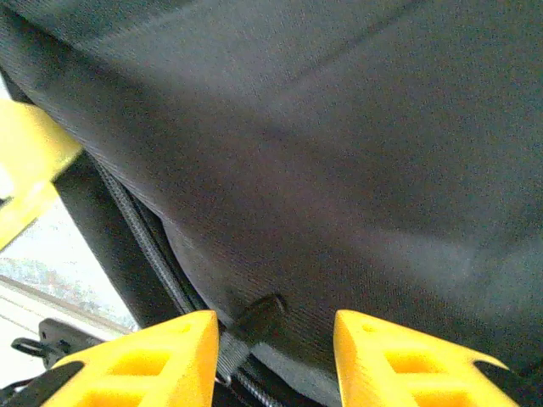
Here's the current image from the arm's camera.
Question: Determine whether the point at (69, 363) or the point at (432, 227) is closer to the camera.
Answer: point at (69, 363)

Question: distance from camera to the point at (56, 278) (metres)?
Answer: 0.360

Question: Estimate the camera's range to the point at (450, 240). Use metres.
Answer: 0.140

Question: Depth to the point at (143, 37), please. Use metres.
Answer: 0.145

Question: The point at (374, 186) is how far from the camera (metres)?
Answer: 0.143

